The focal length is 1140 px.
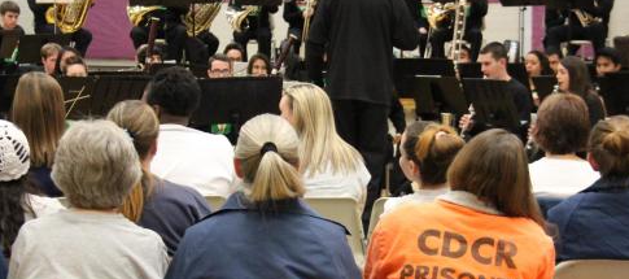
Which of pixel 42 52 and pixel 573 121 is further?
pixel 42 52

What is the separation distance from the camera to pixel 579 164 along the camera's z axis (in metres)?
4.35

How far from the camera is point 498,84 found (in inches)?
288

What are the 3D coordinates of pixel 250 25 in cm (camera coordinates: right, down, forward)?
(-66, -119, 1188)

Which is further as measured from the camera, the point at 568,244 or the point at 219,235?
the point at 568,244

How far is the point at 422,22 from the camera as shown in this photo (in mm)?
11215

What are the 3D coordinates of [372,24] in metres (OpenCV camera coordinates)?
(0.35, -0.70, 6.88)

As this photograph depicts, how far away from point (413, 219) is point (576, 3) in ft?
26.9

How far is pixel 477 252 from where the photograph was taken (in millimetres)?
2949

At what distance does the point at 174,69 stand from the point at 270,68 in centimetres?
398

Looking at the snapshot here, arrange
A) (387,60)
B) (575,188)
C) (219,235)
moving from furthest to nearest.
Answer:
(387,60), (575,188), (219,235)

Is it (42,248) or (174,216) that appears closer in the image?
(42,248)

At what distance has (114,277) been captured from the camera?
9.57 feet

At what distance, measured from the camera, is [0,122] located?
3342 mm

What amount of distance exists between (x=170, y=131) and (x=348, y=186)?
79cm

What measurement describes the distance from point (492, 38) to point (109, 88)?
761cm

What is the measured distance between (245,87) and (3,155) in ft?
12.1

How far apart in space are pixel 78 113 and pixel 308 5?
3.86 metres

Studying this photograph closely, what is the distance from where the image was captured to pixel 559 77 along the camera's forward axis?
303 inches

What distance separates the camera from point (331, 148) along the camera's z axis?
198 inches

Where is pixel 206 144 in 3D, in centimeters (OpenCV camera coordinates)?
(-44, 2, 466)

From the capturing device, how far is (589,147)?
145 inches

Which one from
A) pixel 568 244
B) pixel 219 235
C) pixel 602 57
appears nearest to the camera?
pixel 219 235
